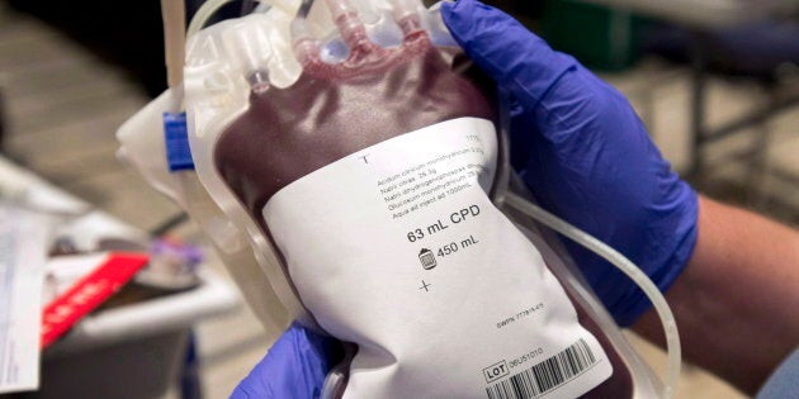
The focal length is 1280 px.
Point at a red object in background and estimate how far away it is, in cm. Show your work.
Pixel: (89, 294)
Edge pixels: (42, 332), (143, 253)
Span in the image = √((143 - 42)² + (332 - 253)²) = 128 px
True span ≈ 10.0 cm
Distance = focal length × true span / span in the image = 1280 × 10.0 / 128 = 100.0 cm
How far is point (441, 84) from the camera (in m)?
0.814
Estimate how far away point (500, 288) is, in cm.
78.0
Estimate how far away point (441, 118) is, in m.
0.799
